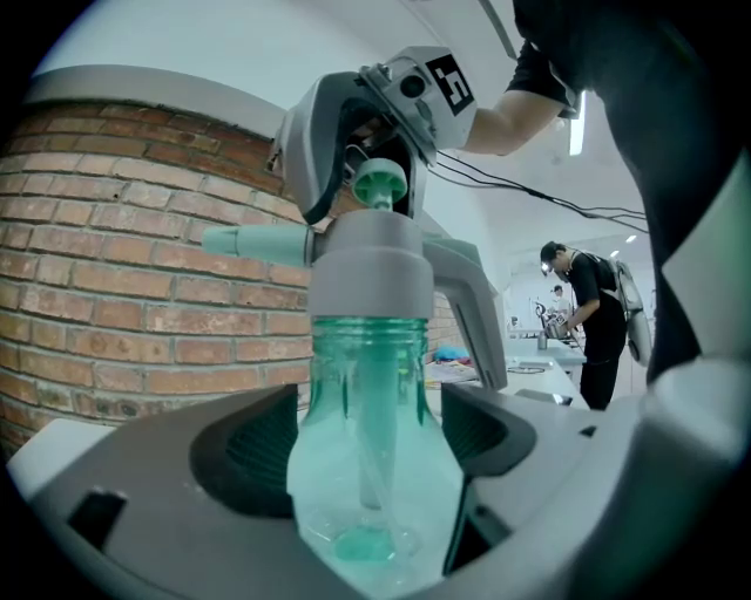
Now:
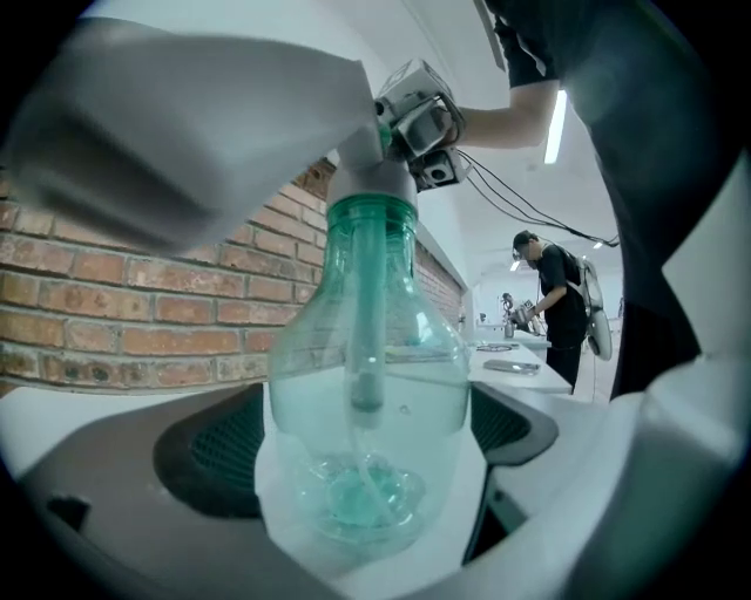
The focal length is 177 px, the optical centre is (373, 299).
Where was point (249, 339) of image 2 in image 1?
[269, 374]
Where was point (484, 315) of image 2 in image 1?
[515, 319]
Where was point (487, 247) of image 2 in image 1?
[517, 247]
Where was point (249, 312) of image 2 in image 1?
[267, 348]
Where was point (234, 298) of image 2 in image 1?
[251, 336]
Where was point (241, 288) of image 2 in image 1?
[258, 326]
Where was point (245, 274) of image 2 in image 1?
[262, 311]
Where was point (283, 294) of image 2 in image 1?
[302, 327]
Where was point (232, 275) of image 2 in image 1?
[249, 313]
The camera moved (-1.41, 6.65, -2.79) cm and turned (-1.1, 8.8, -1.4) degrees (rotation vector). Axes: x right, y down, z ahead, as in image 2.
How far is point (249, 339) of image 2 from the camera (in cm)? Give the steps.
Match in image 1: (269, 374)
Lens distortion: too large to triangulate
Depth by eye ≈ 32.7 cm
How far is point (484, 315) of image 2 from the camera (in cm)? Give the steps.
Match in image 1: (515, 319)
Lens distortion: too large to triangulate
Depth by eye ≈ 388.0 cm
